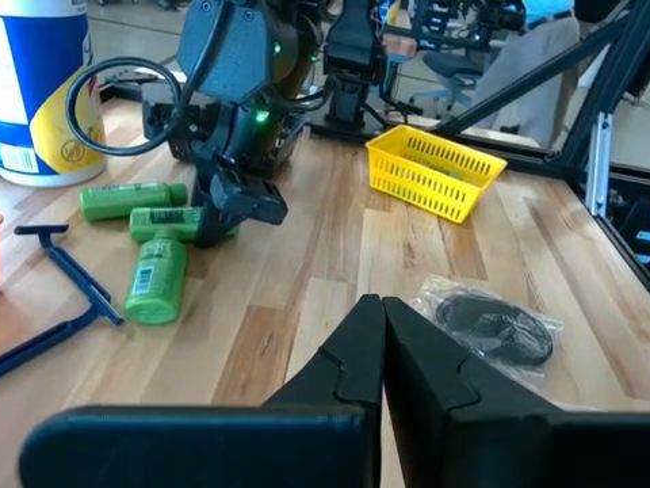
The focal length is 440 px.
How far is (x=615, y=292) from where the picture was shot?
17.68 inches

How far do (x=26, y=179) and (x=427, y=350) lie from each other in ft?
1.643

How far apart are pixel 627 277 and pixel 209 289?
44.8 cm

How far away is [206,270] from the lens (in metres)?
0.392

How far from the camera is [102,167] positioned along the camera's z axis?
0.501 meters

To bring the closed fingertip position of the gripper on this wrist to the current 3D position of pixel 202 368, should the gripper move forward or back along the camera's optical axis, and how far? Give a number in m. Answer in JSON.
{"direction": "forward", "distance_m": 0.198}

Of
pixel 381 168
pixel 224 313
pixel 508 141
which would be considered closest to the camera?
pixel 224 313

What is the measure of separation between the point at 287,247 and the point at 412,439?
36.5 cm

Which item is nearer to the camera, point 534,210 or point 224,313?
point 224,313

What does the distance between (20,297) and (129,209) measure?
0.413 ft

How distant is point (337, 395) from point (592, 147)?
71.1 cm

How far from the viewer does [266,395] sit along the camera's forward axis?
294mm

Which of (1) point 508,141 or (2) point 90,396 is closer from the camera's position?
(2) point 90,396

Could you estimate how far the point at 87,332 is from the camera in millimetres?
318

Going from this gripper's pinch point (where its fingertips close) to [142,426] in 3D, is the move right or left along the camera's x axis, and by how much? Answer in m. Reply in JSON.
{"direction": "left", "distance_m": 0.028}

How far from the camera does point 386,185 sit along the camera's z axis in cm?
54.6

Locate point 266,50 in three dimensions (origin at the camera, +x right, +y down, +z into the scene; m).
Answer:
(-0.036, -0.117, 0.268)

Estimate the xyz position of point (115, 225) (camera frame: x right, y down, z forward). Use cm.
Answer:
(-20.0, -1.7, 42.6)

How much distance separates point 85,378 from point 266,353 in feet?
0.386

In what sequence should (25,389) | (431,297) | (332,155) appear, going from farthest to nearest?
(332,155) → (431,297) → (25,389)

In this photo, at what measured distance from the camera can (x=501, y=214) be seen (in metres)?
0.557

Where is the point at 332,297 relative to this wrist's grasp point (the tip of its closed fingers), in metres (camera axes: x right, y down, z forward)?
(-0.007, 0.027, 0.276)

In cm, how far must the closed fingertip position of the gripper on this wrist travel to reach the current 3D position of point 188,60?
24.0

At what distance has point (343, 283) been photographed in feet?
1.316

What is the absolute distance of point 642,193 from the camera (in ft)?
2.214

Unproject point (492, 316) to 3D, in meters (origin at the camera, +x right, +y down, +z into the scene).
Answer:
(0.145, 0.063, 0.373)

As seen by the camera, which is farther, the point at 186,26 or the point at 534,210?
the point at 534,210
